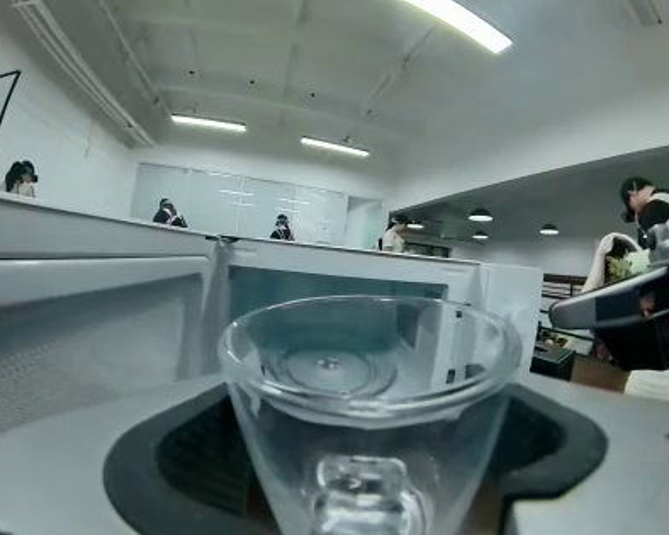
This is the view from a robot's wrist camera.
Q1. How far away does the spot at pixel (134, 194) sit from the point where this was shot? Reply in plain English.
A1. The distance from the camera to the spot at pixel (134, 194) is 4.25 meters.

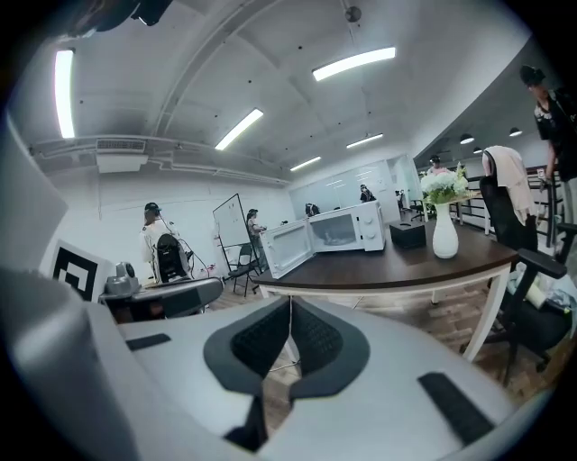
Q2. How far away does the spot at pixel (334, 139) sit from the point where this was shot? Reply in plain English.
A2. The distance from the camera to the spot at pixel (334, 139) is 4.72 meters.

